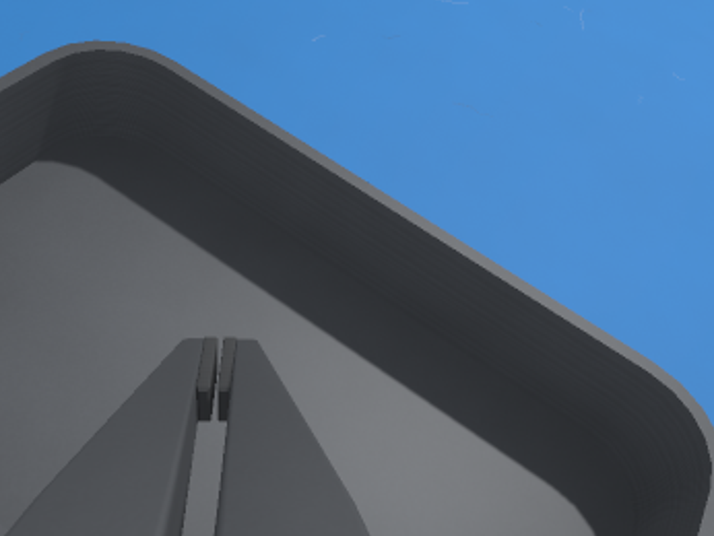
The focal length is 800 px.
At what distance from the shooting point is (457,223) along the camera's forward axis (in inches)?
8.35

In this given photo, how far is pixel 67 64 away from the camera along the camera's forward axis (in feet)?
0.554

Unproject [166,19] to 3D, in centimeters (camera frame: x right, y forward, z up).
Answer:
(-5.6, 23.1, 7.4)

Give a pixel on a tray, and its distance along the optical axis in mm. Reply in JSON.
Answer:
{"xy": [360, 306], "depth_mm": 181}

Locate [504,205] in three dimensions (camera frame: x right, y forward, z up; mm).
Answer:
(40, 222, 17)

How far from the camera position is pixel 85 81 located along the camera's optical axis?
0.176 m

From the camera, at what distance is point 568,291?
208 mm

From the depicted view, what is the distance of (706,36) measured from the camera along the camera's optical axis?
1.044ft

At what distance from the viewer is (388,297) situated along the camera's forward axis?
18.3 centimetres

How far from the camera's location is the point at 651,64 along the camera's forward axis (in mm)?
292

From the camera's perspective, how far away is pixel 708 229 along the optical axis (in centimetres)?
24.1
